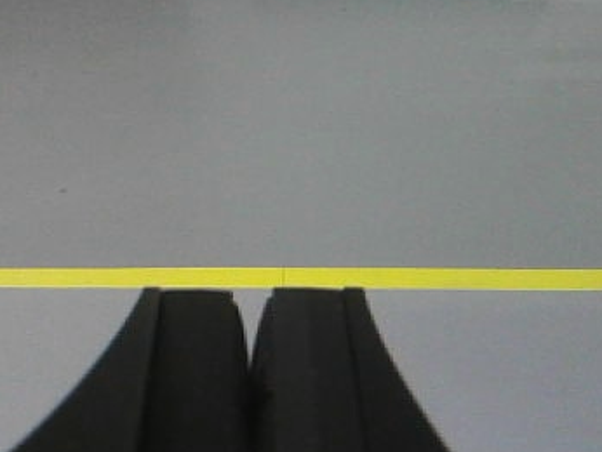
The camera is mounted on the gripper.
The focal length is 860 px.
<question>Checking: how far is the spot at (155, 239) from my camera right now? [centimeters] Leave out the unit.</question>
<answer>157.6</answer>
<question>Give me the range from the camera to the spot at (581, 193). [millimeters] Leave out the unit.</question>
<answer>1687</answer>
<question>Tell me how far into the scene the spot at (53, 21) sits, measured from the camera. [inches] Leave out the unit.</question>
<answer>94.0</answer>
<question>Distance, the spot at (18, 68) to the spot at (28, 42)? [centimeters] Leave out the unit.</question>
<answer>16.3</answer>
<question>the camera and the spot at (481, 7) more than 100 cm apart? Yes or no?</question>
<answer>Yes</answer>
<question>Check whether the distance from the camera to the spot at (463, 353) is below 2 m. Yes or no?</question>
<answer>Yes</answer>
